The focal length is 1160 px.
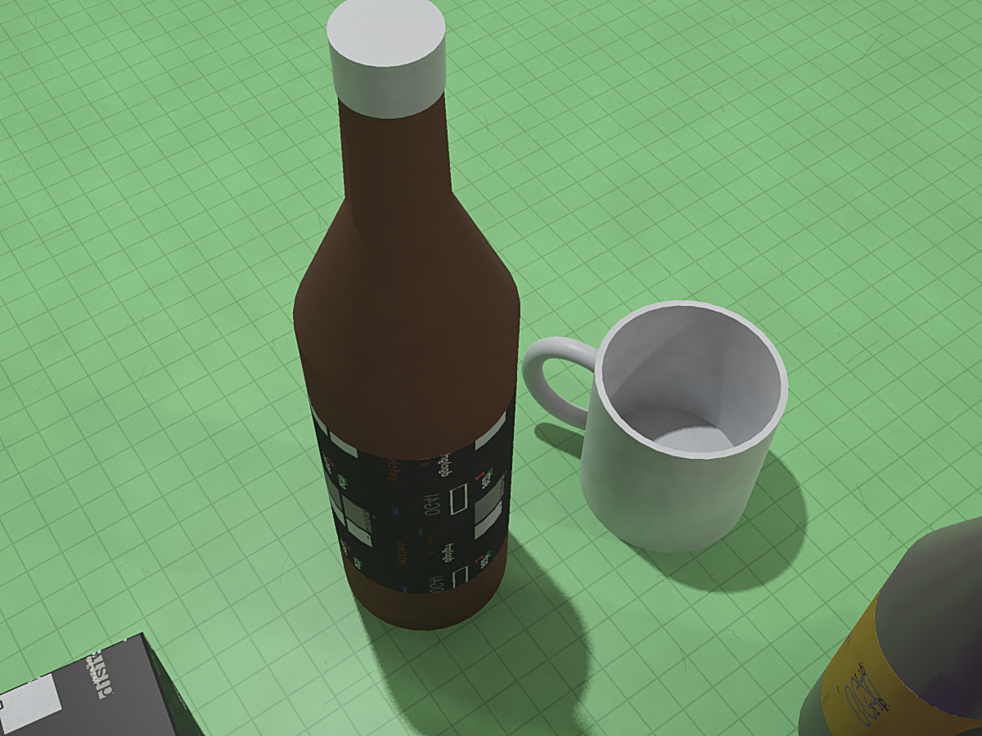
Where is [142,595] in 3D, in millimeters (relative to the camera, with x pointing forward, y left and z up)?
(526, 158, -103)

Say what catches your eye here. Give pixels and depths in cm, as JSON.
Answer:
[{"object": "mug", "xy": [674, 403], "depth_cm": 58.0}]

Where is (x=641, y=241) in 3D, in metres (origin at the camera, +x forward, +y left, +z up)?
(0.652, -0.085, 0.071)

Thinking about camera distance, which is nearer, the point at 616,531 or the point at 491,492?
the point at 491,492

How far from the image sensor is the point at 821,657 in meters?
0.51

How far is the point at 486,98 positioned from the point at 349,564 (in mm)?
338

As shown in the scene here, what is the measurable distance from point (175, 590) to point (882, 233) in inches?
16.81

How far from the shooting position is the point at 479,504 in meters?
0.44

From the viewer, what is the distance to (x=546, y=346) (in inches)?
20.51

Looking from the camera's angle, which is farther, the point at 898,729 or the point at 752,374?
the point at 752,374

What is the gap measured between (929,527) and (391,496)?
0.28m

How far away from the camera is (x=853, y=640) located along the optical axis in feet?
1.40

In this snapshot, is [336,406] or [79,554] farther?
[79,554]

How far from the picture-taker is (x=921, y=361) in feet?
1.99

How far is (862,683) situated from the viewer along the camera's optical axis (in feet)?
1.36

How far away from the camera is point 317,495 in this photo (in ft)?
1.82

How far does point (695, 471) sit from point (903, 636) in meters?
0.12

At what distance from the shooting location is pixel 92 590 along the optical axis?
1.728ft
